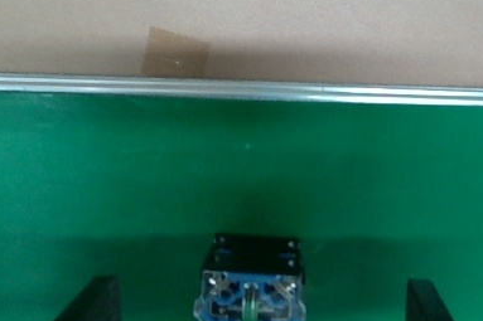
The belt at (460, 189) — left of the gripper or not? no
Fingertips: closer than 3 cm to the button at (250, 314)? yes
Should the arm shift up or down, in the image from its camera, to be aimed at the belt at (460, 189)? up
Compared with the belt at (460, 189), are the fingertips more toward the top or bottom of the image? bottom
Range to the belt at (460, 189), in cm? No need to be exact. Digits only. 17
